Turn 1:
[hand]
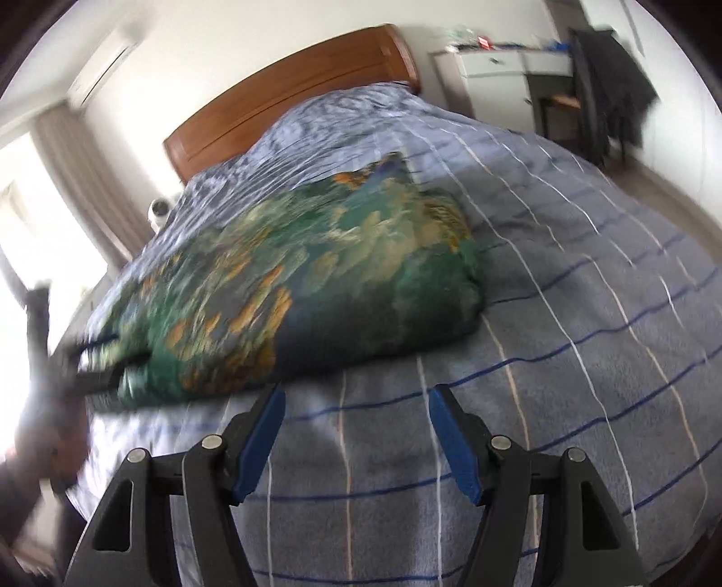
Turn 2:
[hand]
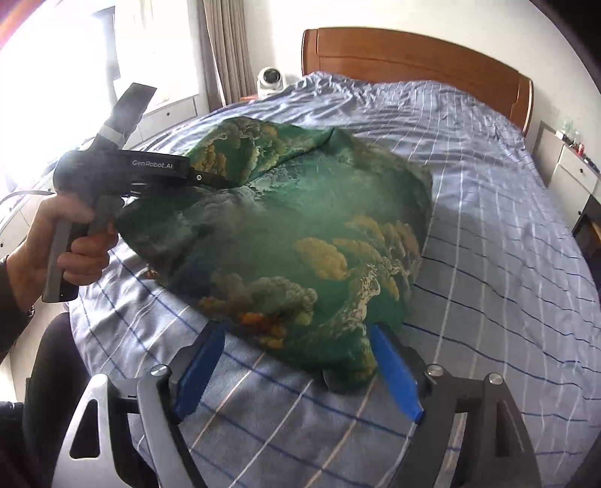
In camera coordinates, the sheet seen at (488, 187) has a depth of 407 millimeters.
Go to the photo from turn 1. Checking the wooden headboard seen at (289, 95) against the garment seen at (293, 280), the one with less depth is the garment.
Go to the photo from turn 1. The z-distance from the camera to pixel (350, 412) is 149 millimeters.
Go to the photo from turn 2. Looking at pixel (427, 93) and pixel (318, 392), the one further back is pixel (427, 93).
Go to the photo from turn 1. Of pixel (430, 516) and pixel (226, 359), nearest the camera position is pixel (430, 516).
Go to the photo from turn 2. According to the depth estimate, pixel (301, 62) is 1421 millimeters from the camera.
